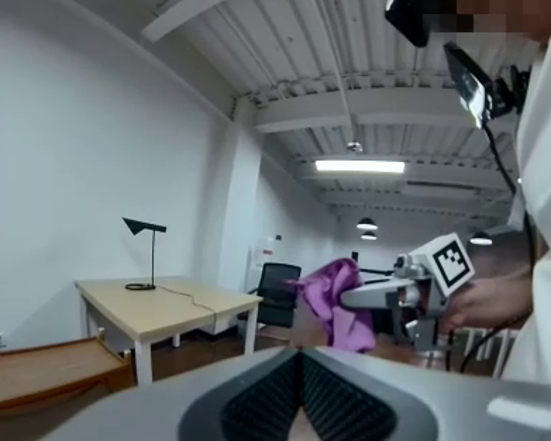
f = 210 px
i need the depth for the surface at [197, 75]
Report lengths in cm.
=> From where the picture was taken, the surface at [197, 75] is about 174.0 centimeters away.
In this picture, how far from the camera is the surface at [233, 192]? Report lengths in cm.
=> The estimated depth of the surface at [233, 192] from the camera is 213.3 centimeters.
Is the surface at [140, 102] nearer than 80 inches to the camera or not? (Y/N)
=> Y
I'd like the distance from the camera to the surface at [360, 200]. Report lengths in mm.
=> The surface at [360, 200] has a depth from the camera of 4534 millimeters.
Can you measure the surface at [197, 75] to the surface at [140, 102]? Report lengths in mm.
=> The surface at [197, 75] and the surface at [140, 102] are 629 millimeters apart.
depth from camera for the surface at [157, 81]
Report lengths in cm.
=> The surface at [157, 81] is at a depth of 148.8 centimeters.
